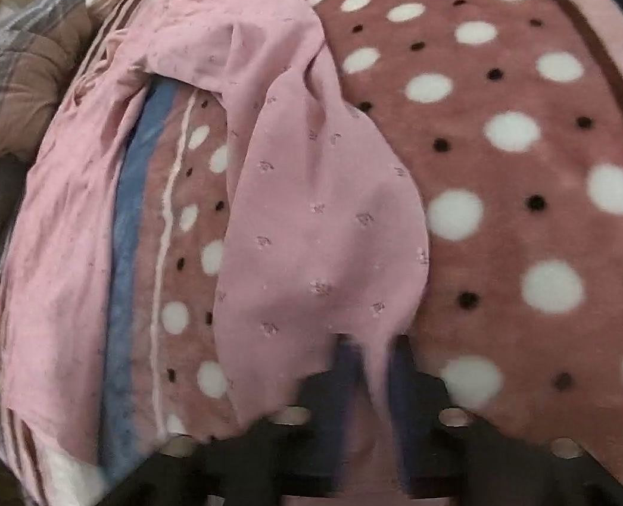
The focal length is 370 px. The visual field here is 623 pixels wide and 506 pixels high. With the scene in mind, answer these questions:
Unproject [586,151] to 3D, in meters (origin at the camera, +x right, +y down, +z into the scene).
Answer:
(0.094, -0.036, 0.098)

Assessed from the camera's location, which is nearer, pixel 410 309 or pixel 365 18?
pixel 410 309

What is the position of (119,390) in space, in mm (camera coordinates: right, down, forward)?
(-130, 89, 207)

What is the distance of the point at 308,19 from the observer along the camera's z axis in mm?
177

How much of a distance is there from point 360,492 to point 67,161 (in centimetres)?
51.4

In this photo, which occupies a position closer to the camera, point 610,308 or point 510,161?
point 610,308

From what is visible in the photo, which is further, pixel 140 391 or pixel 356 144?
pixel 140 391

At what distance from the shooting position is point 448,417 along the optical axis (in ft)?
0.236

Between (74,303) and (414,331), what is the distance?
0.290 meters

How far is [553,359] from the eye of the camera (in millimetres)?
90

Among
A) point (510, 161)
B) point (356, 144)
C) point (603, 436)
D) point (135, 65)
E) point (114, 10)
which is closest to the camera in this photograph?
point (603, 436)

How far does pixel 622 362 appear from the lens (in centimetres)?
7.7

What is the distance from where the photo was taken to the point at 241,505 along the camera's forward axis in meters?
0.052

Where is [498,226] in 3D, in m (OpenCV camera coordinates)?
(0.061, -0.009, 0.110)

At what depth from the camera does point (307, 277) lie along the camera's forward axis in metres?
0.124

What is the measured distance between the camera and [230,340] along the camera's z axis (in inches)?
5.34

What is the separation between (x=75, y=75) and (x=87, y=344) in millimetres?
833

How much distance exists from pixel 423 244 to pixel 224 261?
75 millimetres

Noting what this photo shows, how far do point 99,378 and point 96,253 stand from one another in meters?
0.097

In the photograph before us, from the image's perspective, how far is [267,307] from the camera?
0.130 m

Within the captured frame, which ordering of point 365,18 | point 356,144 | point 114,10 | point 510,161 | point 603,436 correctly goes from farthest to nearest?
point 114,10, point 365,18, point 356,144, point 510,161, point 603,436

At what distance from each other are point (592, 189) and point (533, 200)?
0.073 feet

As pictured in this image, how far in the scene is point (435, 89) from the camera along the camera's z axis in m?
0.137
